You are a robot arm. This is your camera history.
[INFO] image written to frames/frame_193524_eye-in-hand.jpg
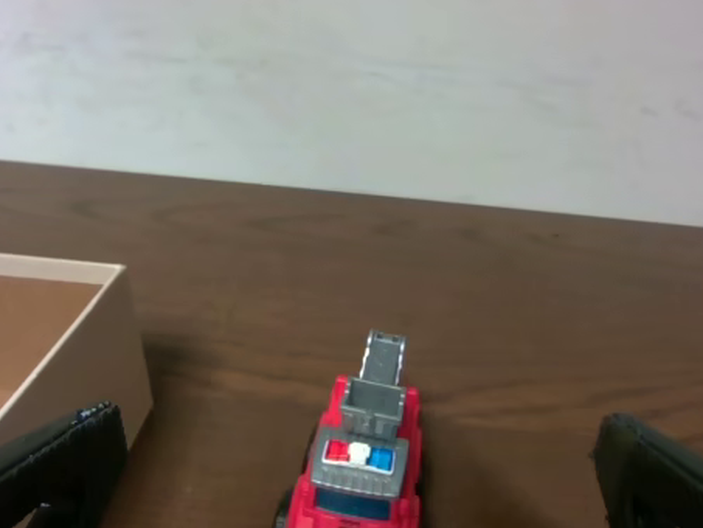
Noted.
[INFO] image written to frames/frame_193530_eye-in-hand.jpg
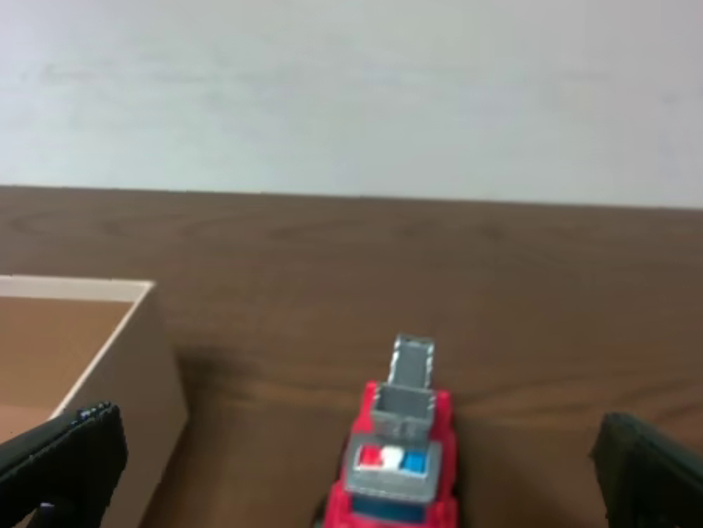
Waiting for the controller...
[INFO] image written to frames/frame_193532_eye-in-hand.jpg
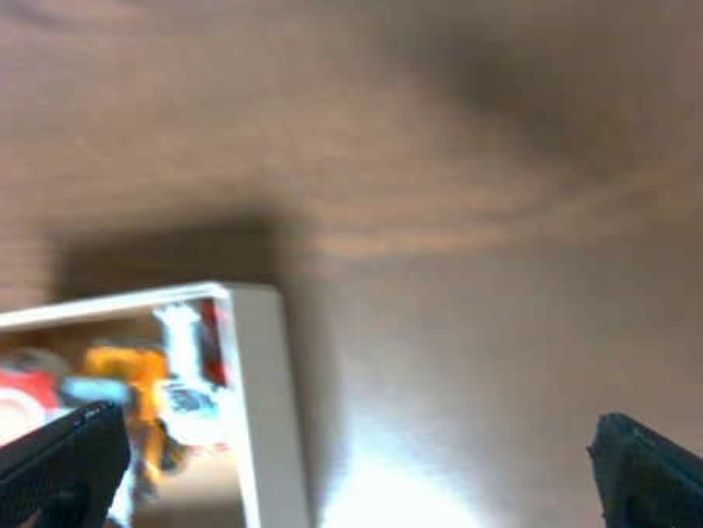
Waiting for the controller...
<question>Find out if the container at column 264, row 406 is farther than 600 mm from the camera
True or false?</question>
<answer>False</answer>
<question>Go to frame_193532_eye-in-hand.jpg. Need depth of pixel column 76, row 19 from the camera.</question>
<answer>Roughly 398 mm</answer>
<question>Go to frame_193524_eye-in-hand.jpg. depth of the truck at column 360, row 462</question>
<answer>Roughly 209 mm</answer>
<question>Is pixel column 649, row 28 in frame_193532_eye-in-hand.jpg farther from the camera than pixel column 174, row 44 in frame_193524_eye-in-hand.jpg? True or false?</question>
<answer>False</answer>
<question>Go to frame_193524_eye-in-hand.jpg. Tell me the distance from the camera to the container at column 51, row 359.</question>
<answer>Roughly 204 mm</answer>
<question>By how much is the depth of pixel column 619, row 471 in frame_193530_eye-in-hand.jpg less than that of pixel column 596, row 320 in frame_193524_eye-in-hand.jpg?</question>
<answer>340 mm</answer>
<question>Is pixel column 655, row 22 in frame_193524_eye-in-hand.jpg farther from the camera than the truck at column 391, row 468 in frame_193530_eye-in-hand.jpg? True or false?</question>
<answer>True</answer>
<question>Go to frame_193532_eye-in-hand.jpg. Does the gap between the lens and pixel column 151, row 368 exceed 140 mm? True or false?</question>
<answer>True</answer>
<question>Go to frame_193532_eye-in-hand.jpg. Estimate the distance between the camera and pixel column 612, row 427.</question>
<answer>Roughly 89 mm</answer>
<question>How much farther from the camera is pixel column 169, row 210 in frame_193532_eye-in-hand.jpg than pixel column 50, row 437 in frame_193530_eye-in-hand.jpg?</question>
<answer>295 mm</answer>
